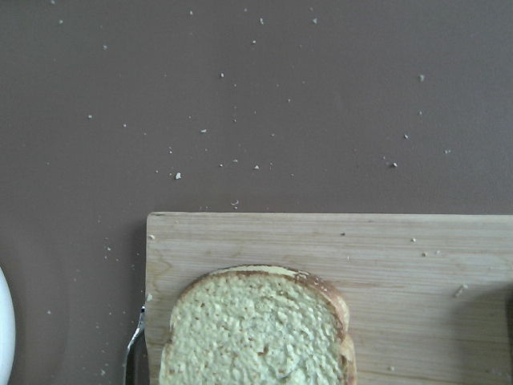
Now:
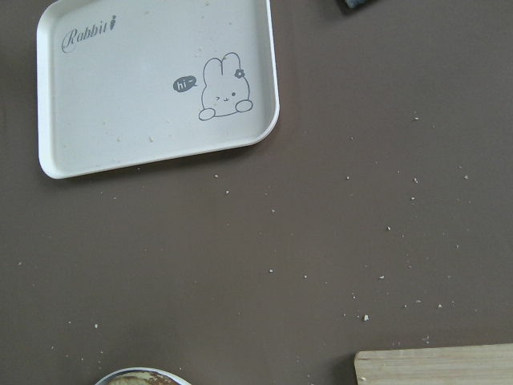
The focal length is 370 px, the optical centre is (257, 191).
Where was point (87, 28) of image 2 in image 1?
out of view
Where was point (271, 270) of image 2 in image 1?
[90, 116]
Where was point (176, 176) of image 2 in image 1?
out of view
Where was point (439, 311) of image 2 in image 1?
[255, 172]
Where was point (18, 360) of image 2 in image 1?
out of view
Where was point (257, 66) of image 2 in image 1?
out of view
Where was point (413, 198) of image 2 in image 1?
[254, 42]
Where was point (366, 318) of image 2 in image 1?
[178, 176]
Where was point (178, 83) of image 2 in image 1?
out of view
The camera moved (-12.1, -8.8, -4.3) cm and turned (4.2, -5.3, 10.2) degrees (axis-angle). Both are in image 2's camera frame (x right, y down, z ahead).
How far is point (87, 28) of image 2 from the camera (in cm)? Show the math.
Match in image 1: out of view, so can't triangulate
Depth by eye ≈ 44.7 cm
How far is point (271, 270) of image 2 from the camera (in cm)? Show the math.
Match in image 1: (90, 116)
Lens distortion: small
Corrected for the turn = (90, 116) rotated by (-4.2, 5.3, -10.2) degrees = (123, 172)
Disparity in x = 123 − 271 = -148 px
Pixels from centre = 123 − 257 = -134 px
Depth = (focal length × move right − pixels from centre × move ahead) / disparity = (370 × (-12.1) − (-134) × (-4.3)) / (-148) = (-4477 − 576.2) / (-148) = -5053.2 / (-148) = 34.1 cm
